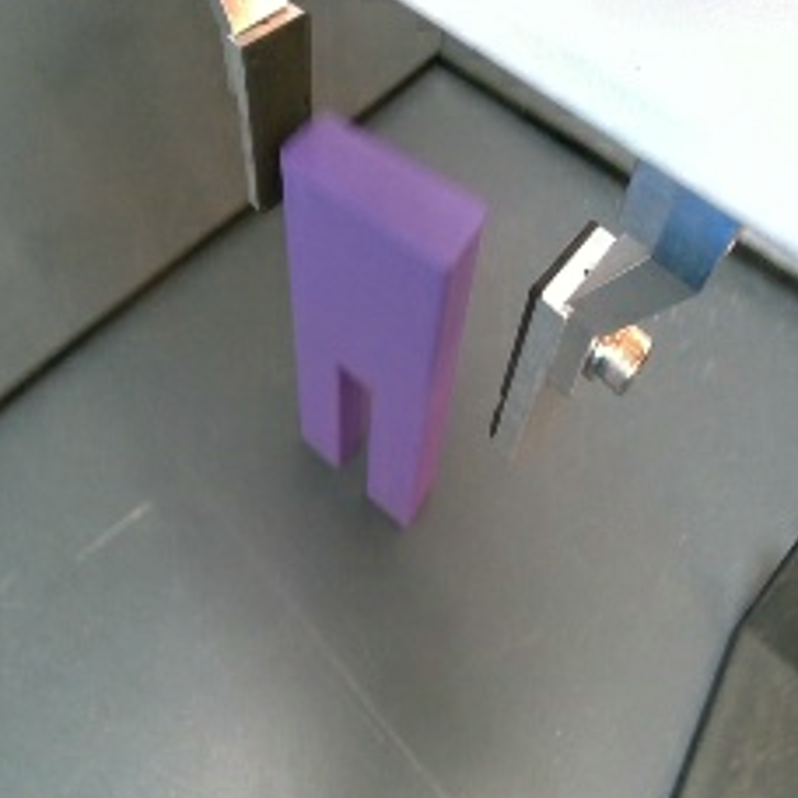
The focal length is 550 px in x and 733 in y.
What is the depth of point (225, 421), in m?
0.227
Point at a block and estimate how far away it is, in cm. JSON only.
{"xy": [383, 250], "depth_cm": 13.8}
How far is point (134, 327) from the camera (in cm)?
24.9
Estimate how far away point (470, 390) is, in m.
0.237
